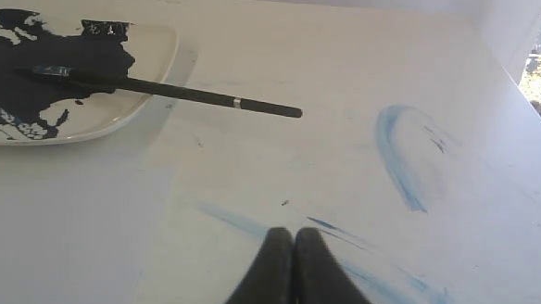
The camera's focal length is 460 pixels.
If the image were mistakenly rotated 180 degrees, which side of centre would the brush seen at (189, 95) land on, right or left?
Right
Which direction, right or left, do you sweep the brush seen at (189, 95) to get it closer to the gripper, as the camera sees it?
Right
